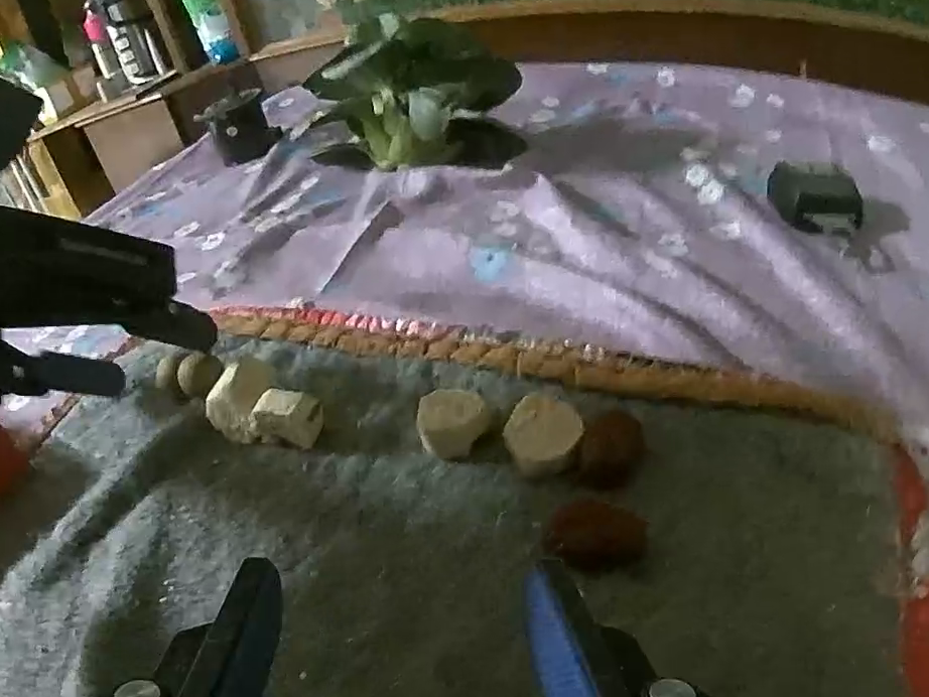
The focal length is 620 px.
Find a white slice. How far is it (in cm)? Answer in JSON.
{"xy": [546, 427], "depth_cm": 20.3}
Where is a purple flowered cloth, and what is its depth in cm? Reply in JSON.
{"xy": [636, 232], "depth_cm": 30.5}
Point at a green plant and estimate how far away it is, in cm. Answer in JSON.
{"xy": [412, 87], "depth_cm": 37.4}
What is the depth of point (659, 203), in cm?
32.1
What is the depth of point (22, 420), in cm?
33.1
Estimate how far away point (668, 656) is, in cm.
15.0
